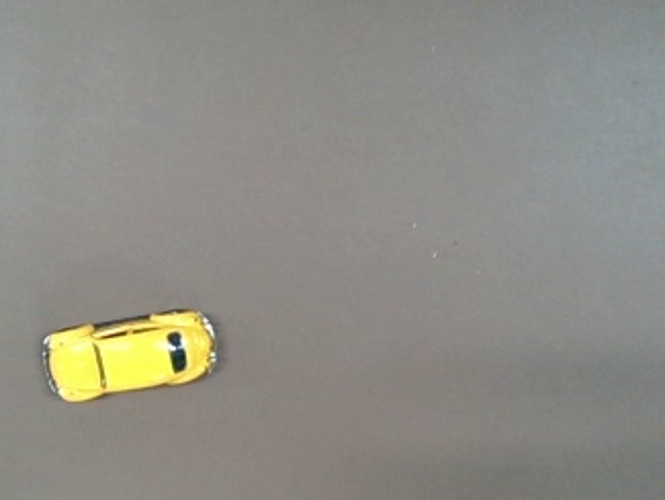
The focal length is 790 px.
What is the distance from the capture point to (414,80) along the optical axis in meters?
0.52

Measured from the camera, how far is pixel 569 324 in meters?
0.54

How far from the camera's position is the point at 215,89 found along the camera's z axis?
507mm

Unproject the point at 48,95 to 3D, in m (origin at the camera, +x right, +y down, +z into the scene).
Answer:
(-0.181, -0.099, 0.496)

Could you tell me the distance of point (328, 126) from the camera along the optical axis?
51.6 cm

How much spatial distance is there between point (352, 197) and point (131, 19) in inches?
7.06

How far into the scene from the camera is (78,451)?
513mm

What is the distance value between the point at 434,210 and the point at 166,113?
7.20 inches

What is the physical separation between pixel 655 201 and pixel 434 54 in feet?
0.57

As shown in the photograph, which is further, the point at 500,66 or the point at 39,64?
the point at 500,66

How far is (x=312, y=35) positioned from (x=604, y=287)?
0.25 metres

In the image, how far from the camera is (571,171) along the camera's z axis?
1.755ft

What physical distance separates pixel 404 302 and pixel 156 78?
0.704 ft

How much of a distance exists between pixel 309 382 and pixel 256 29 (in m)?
0.23

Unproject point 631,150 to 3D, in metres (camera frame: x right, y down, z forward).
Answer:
(0.189, -0.062, 0.538)

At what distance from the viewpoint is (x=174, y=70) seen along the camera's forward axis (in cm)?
50.4

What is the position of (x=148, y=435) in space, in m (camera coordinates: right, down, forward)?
(-0.124, 0.125, 0.517)

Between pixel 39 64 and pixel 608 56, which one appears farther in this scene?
pixel 608 56

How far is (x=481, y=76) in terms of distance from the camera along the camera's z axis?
1.722 ft

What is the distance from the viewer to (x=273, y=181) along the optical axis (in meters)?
0.52
